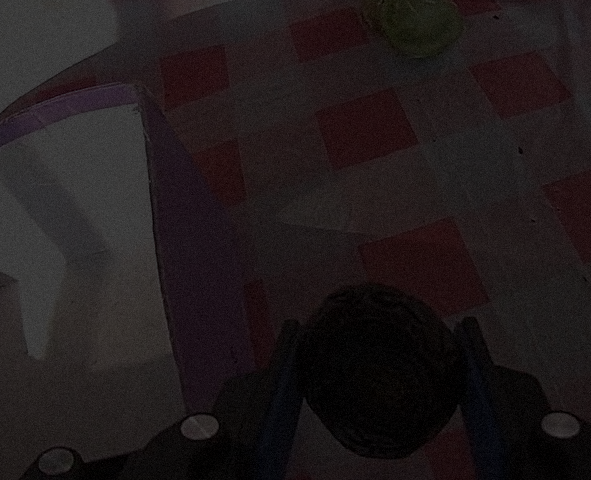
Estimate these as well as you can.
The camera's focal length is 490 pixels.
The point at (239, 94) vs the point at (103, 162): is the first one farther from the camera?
Yes

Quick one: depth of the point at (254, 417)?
About 85 millimeters

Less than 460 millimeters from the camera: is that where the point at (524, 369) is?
Yes

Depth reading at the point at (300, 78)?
About 357 millimeters

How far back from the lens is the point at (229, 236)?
About 280 millimeters

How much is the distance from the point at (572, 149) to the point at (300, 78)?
About 201 millimeters

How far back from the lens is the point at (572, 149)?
About 269 millimeters

